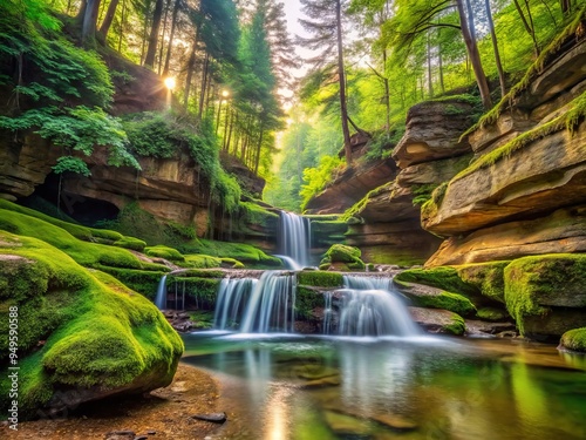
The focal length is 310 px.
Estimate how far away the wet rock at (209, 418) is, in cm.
285.5
